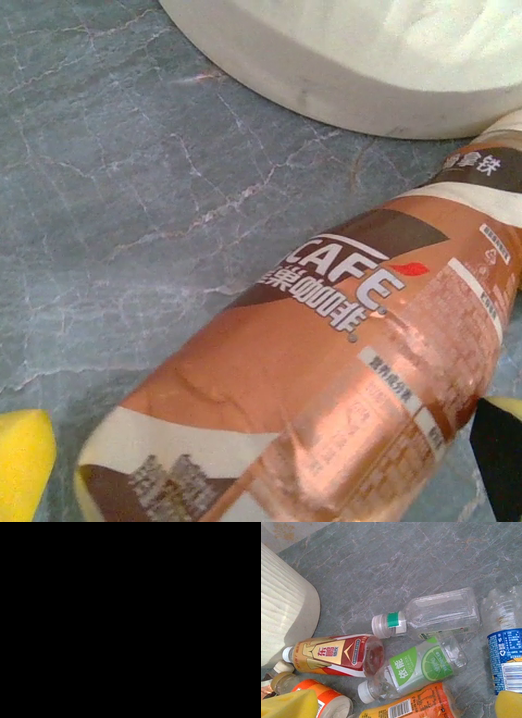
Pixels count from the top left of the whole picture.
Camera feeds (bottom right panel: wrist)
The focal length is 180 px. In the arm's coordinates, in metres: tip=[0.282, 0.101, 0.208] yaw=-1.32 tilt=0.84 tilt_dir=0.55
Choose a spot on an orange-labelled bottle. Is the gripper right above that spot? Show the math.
Orange-labelled bottle: at (413, 712)
Going straight down, the gripper lands at: (442, 696)
Gap right in the picture ≈ -0.036 m
Gap up in the picture ≈ -0.019 m
Picture right, in the arm's axes = (cos(yaw), sin(yaw)) = (cos(-1.32), sin(-1.32)) = (0.248, -0.969)
Picture up, in the arm's axes = (-sin(yaw), cos(yaw)) = (0.969, 0.248)
Move = gap right * picture right + gap up * picture up = -0.036 * (0.248, -0.969) + (-0.019) * (0.969, 0.248) = (-0.027, 0.030) m
Goal = tip + move = (0.282, 0.101) + (-0.027, 0.030) = (0.255, 0.131) m
Distance to move = sqrt((-0.027)^2 + 0.030^2) = 0.040 m
Lined up (within 0.02 m)? 0.040 >= 0.02, so no
